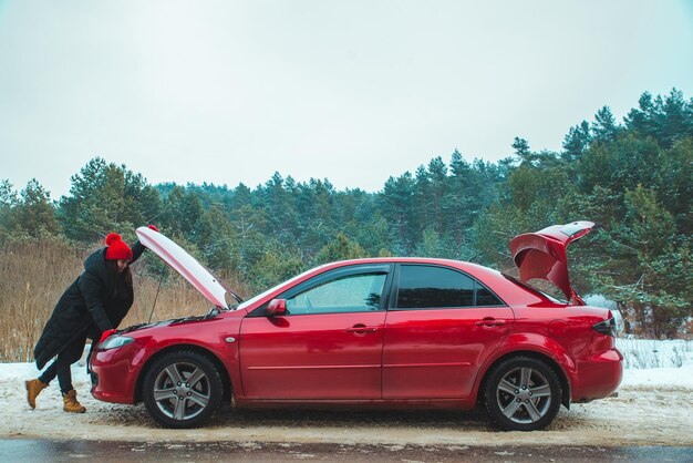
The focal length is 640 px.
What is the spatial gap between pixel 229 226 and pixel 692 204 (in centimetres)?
3409

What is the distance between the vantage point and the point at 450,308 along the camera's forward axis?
18.9 feet

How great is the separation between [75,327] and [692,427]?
607 cm

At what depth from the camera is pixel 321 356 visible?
566cm

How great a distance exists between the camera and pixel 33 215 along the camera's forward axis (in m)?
41.8

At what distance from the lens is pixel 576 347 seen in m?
5.64

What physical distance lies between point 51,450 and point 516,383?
12.9ft

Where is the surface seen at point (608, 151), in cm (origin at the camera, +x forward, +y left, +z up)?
(4259, -1738, 533)

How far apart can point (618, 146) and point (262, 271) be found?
24.9m

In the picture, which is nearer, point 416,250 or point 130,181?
point 130,181

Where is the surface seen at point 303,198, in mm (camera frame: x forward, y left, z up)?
(73125, 4858, 3722)

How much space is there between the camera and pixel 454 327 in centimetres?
565

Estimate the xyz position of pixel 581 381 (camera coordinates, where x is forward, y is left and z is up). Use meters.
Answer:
(5.61, -2.06, -1.31)

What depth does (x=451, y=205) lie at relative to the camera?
2406 inches

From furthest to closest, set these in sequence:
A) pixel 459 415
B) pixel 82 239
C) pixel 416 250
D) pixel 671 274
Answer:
pixel 416 250
pixel 82 239
pixel 671 274
pixel 459 415

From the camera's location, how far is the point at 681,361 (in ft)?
34.8

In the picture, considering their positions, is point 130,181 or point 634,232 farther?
point 130,181

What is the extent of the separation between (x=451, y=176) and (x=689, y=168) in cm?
2953

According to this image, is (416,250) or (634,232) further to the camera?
(416,250)

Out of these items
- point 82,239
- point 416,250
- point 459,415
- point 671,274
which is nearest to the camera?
point 459,415

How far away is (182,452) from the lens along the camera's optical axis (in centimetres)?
502

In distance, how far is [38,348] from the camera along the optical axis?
6.59m

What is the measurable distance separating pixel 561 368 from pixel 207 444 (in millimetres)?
3095
